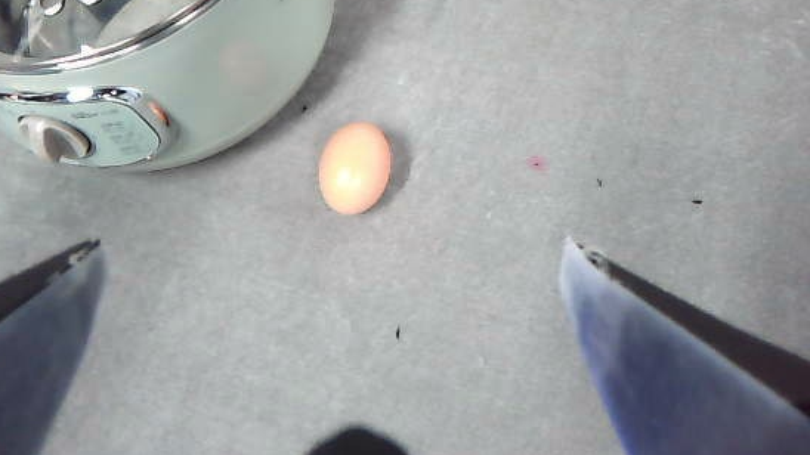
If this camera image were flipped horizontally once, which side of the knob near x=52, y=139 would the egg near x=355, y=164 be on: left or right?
left
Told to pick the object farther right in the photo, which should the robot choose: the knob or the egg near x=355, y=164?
the egg
